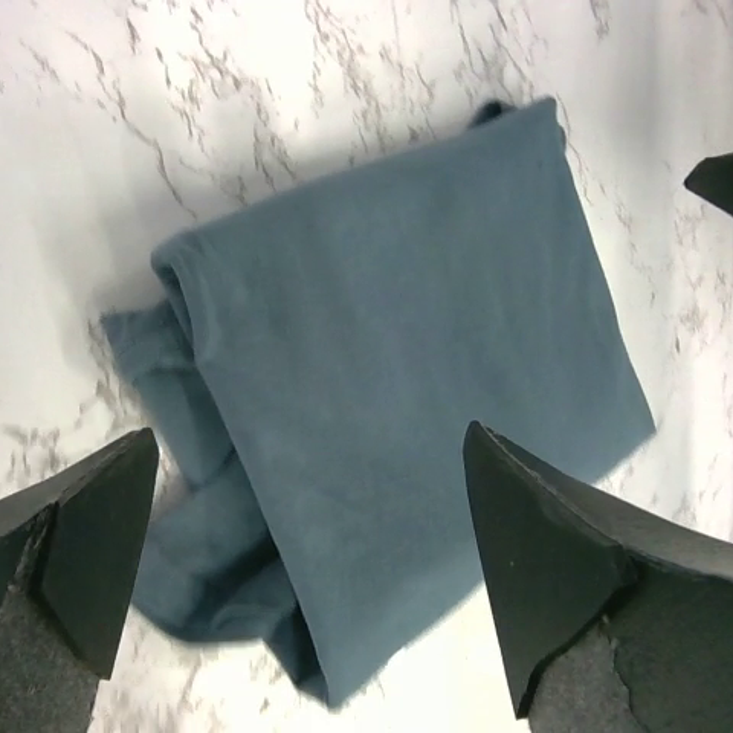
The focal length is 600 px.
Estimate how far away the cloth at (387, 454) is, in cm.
23.0
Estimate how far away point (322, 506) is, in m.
0.214
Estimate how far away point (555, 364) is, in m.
0.268
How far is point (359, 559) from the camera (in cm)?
21.7
